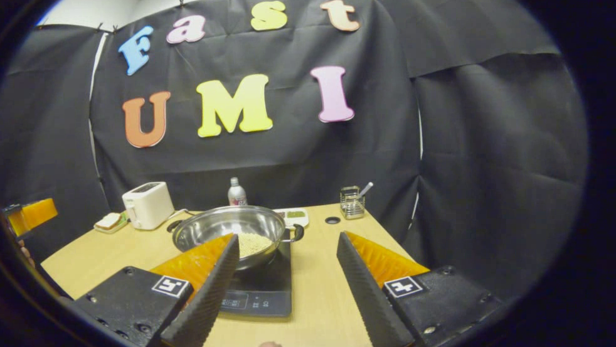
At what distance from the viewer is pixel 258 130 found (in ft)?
2.933

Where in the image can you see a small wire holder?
(349,202)

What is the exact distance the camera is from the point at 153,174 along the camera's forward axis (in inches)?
32.32

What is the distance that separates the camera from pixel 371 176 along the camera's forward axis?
95.1cm

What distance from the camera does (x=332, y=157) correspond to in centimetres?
93.1

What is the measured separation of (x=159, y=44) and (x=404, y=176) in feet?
5.248

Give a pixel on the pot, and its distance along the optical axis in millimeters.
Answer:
[223, 221], 508 millimeters

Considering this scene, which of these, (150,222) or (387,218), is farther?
(387,218)

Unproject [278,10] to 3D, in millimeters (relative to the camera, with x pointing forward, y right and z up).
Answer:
(763, -134, 1035)

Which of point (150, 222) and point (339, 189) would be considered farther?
point (339, 189)

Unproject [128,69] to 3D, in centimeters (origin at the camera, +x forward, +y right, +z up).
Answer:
(65.5, -104.0, 67.1)

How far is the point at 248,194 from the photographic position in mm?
930

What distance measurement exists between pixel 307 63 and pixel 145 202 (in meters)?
0.993

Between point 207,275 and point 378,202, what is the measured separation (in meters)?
0.985

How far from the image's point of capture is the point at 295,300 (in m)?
0.322

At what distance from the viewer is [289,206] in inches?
38.00

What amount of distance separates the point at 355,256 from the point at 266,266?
1.192 ft

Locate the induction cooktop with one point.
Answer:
(259,292)

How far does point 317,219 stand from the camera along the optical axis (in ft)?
2.325
